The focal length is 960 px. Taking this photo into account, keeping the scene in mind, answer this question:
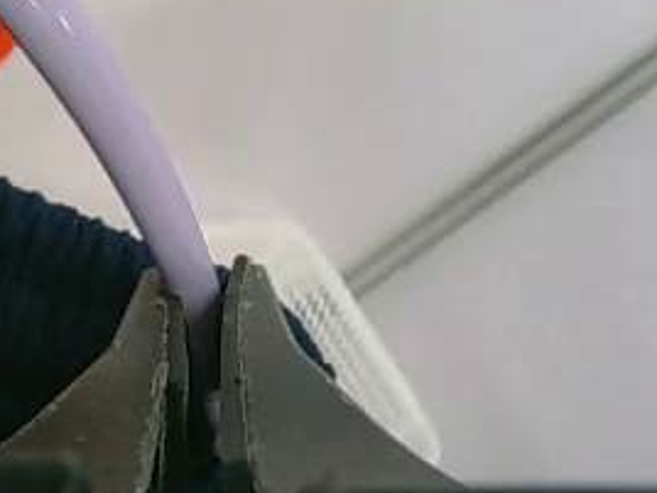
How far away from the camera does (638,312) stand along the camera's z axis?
88.4cm

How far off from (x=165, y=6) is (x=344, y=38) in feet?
0.523

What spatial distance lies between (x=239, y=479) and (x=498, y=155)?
0.925 meters

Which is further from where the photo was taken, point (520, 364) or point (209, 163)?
point (520, 364)

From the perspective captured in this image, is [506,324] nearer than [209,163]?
No

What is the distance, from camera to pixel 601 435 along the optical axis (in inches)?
34.75

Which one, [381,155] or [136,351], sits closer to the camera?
[136,351]

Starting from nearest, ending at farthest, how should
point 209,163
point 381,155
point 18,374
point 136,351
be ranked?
point 136,351
point 18,374
point 209,163
point 381,155

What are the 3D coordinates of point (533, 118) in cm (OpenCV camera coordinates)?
(19.6, -12.5, 95.1)

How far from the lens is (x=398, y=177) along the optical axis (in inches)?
37.73

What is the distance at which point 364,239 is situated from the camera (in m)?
1.032

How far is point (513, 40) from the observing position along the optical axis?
0.845 meters

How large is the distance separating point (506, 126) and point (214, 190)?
291 millimetres

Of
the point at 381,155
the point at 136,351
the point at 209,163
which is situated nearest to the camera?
the point at 136,351

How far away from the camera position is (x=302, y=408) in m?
0.093

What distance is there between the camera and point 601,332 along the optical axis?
2.955ft

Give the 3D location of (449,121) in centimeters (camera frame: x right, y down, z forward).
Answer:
(11.1, -11.8, 90.9)

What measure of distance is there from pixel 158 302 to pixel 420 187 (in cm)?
86.9

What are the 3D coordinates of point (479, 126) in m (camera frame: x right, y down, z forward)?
(0.142, -0.116, 0.933)

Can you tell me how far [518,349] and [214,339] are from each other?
2.821 ft

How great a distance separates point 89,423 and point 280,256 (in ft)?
2.796

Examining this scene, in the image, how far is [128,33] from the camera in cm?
68.8

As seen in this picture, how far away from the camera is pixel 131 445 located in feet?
0.269
